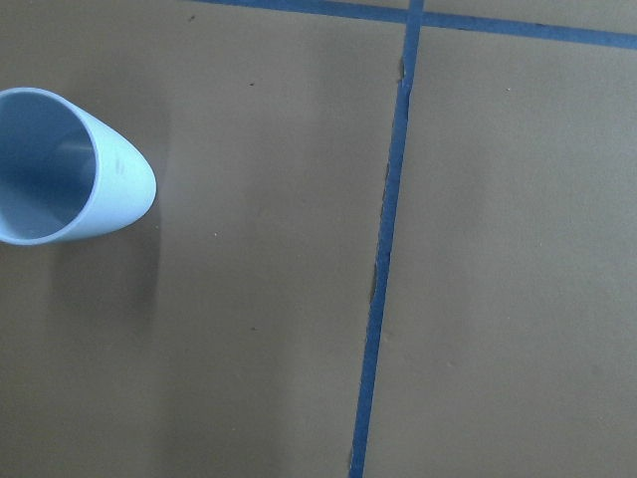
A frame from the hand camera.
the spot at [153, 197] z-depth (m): 0.335
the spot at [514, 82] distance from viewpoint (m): 0.327
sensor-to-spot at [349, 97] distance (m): 0.331
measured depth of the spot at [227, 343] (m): 0.335
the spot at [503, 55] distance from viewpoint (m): 0.327
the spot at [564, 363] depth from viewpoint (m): 0.328
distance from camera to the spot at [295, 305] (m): 0.334
